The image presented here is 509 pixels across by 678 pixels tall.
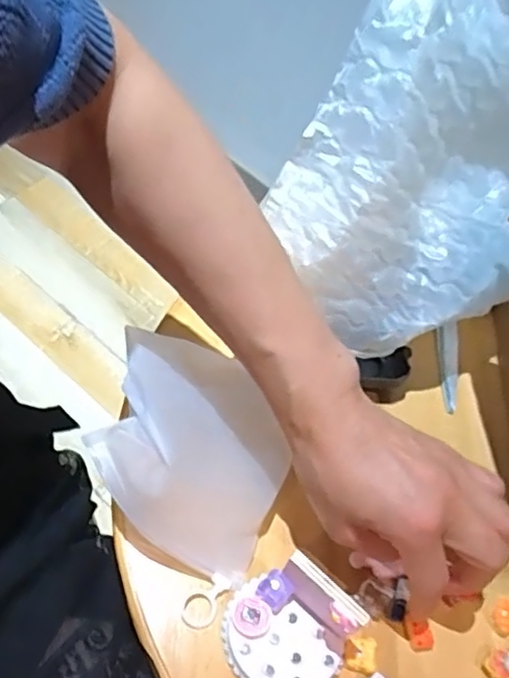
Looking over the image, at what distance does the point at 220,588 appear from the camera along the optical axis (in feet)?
1.27

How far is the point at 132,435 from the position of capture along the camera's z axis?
0.38 m

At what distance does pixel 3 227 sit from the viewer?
1.23 meters

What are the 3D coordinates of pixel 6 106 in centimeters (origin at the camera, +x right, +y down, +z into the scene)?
(-10.5, -9.4, 27.7)

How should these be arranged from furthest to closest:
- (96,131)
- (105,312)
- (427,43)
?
(105,312), (427,43), (96,131)

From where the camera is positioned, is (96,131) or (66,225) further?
(66,225)

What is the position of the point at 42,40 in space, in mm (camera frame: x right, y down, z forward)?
(-90, -120, 280)

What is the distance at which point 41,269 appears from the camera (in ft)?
3.83

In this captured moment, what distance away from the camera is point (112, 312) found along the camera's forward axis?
3.674 ft

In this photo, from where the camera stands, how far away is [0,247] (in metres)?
1.19

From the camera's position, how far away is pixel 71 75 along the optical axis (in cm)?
29.4

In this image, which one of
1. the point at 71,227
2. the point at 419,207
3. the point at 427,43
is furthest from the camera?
the point at 71,227

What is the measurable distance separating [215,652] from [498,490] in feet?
0.63

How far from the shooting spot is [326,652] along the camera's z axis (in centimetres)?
36.3

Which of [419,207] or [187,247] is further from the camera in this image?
[419,207]

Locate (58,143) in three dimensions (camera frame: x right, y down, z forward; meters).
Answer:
(-0.104, -0.098, 0.345)

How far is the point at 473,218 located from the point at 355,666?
300mm

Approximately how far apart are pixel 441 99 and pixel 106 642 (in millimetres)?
386

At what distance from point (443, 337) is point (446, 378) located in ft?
0.10

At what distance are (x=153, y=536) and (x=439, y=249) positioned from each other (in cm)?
26.5

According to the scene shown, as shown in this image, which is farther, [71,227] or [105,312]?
[71,227]

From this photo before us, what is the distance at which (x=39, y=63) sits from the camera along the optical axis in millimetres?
281

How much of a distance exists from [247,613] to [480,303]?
0.858 ft
